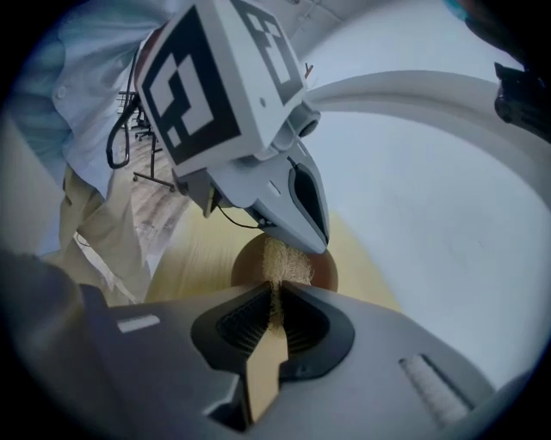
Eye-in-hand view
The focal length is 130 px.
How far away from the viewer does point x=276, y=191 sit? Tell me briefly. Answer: Looks like 9.6 centimeters.
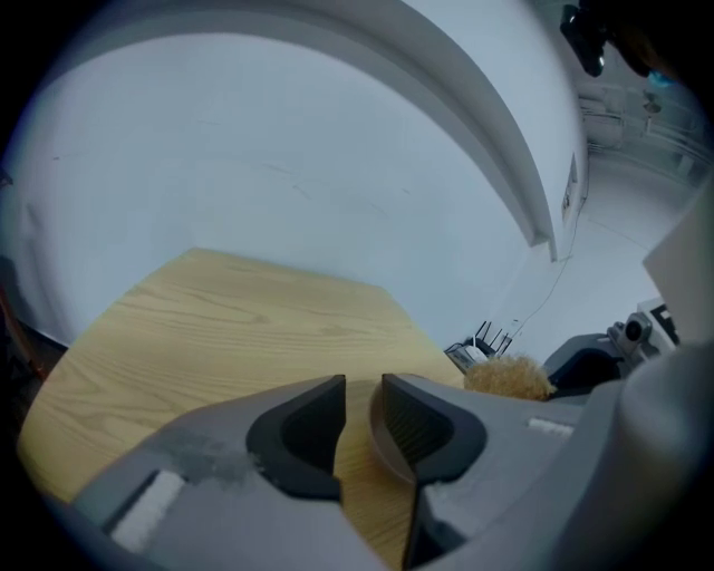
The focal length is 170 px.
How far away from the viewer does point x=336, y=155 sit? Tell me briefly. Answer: Looks like 35.0 centimeters.
